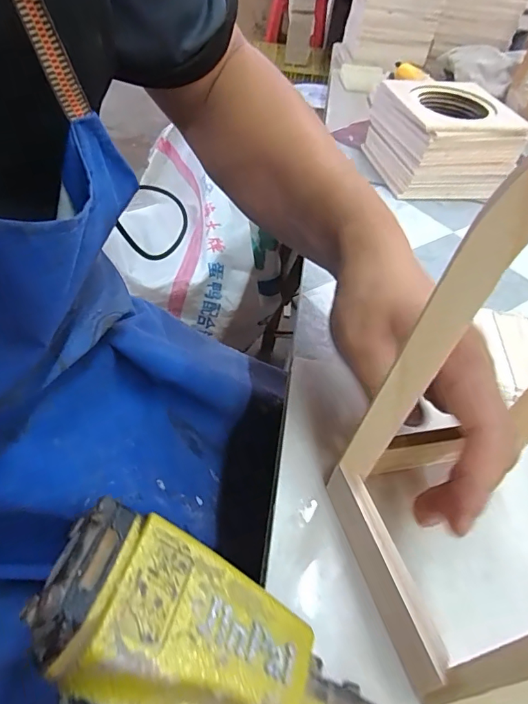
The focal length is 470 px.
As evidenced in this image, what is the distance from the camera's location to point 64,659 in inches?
5.35

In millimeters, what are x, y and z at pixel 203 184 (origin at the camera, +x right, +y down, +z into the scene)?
(-126, -340, 938)

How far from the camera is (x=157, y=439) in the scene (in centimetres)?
39.8

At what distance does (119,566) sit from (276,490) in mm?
134

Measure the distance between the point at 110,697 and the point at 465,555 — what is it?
200mm

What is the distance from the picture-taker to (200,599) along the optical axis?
15.6cm

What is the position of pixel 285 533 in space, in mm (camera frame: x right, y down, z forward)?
(10, 98, 254)

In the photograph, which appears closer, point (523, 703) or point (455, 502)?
point (523, 703)

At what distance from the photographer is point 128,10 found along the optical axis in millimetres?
274

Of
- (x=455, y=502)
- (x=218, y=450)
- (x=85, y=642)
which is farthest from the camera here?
(x=218, y=450)

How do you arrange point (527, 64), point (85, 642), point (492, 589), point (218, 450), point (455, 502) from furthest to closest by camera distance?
point (527, 64) > point (218, 450) > point (492, 589) > point (455, 502) > point (85, 642)

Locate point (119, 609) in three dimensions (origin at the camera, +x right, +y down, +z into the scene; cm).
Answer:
(-4.5, 8.0, 14.1)

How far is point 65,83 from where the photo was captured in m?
0.20

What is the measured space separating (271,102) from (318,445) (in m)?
0.25

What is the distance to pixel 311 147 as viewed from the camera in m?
0.33

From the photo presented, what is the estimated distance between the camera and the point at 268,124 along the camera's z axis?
0.34 m

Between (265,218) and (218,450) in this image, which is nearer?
(265,218)

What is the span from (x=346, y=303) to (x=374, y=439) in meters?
0.08

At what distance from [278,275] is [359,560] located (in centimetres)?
83.0

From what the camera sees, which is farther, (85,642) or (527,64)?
(527,64)

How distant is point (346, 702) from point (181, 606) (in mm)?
80

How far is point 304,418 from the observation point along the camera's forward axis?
0.31 metres

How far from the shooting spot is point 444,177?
0.52 meters
